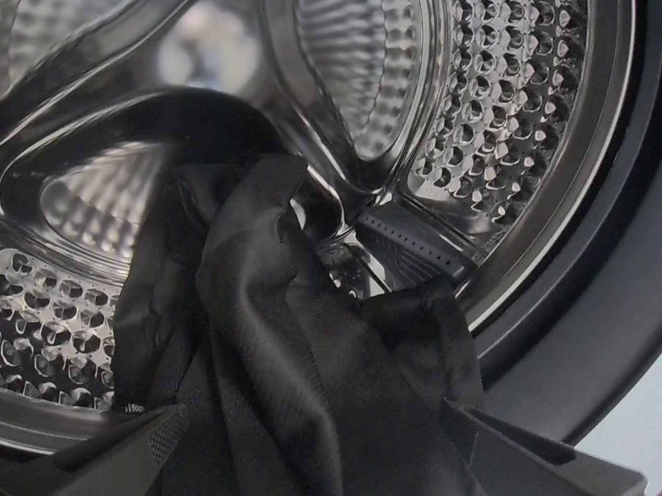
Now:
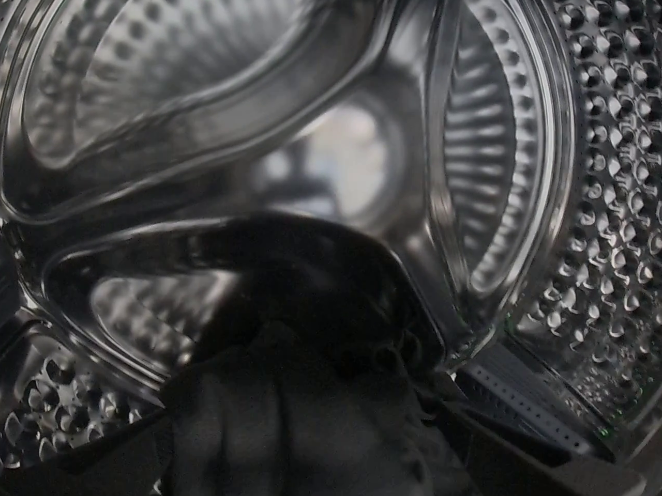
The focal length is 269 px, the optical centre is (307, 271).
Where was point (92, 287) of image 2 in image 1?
[39, 189]
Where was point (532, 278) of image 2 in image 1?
[421, 142]
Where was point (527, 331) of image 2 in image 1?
[413, 187]
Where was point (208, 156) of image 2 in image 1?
[111, 61]
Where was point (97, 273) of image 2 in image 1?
[42, 174]
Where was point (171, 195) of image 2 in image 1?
[88, 97]
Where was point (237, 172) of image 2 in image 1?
[133, 69]
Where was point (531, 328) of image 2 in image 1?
[417, 183]
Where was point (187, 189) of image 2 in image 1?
[99, 90]
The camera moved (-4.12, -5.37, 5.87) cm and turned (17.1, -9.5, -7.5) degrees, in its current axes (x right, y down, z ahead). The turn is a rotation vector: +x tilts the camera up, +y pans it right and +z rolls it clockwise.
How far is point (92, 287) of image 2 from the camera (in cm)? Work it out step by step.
In image 1: (39, 189)
Lens distortion: too large to triangulate
Estimated depth ≈ 16.8 cm
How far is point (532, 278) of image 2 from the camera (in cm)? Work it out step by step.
In image 1: (421, 142)
Lens distortion: too large to triangulate
Estimated depth ≈ 23.8 cm
